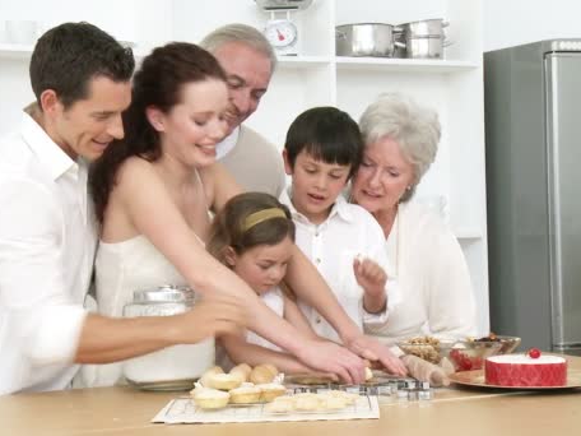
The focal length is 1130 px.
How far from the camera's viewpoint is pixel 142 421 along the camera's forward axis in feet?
5.68

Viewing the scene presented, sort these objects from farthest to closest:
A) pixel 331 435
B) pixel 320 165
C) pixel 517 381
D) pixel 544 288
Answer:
pixel 544 288 → pixel 320 165 → pixel 517 381 → pixel 331 435

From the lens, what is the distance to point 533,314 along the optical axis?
4410mm

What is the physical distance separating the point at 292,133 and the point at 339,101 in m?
2.09

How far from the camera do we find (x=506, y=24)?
4.99 m

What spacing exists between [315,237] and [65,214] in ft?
2.38

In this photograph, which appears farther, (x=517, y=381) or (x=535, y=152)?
(x=535, y=152)

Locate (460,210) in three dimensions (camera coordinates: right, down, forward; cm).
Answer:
(72, -3, 478)

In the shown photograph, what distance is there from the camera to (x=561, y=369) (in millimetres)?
1949

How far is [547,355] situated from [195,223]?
2.52ft

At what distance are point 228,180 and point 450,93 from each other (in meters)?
2.53

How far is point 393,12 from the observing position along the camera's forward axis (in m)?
4.84

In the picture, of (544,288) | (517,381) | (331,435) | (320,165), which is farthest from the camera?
(544,288)

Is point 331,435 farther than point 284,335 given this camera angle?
No

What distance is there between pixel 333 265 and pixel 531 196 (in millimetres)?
1980

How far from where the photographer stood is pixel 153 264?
7.24ft

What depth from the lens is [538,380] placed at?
1.93 metres

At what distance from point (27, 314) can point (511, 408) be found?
83 cm

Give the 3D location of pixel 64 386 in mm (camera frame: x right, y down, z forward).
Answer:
(-443, 330, 2195)

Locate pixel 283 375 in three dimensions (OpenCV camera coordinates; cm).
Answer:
(-1, 29, 207)

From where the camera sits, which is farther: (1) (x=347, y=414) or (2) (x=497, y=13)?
(2) (x=497, y=13)

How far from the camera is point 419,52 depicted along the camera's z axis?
180 inches

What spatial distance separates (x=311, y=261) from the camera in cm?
263
